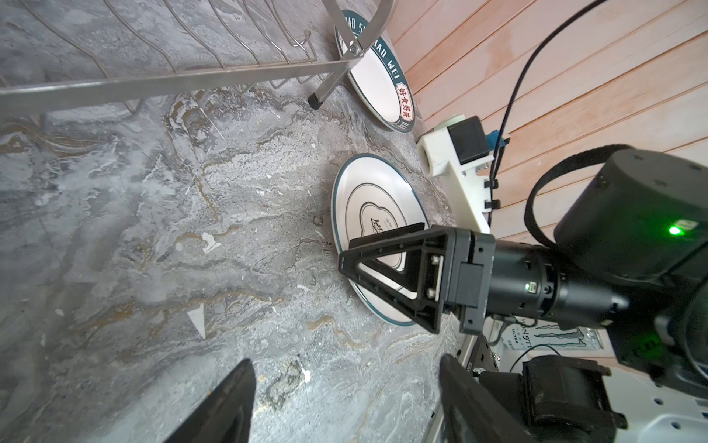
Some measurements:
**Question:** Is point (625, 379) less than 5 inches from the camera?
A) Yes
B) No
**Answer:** B) No

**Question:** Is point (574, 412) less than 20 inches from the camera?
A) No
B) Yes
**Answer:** B) Yes

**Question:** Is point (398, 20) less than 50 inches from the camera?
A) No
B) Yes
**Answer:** B) Yes

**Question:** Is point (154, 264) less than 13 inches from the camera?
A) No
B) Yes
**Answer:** B) Yes

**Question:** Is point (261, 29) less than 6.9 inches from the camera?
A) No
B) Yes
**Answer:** A) No

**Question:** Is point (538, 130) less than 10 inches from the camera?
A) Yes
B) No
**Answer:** B) No

